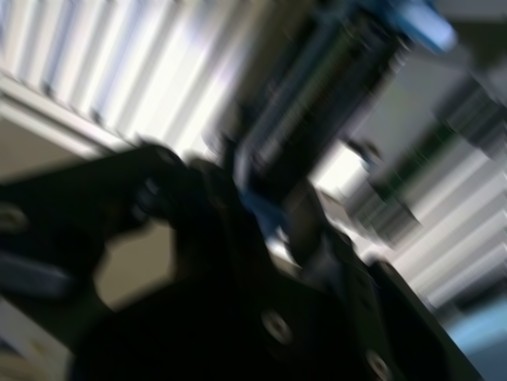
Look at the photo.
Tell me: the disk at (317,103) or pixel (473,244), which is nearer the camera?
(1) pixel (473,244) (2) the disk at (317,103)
(2) the disk at (317,103)
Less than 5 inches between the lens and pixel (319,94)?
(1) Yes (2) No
(1) Yes
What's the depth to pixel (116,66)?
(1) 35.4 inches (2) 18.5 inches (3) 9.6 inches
(3) 9.6 inches
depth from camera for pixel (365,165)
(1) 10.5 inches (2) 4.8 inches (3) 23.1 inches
(1) 10.5 inches
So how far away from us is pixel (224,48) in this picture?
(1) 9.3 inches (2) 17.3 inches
(1) 9.3 inches
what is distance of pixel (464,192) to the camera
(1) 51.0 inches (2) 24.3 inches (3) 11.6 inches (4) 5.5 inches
(3) 11.6 inches
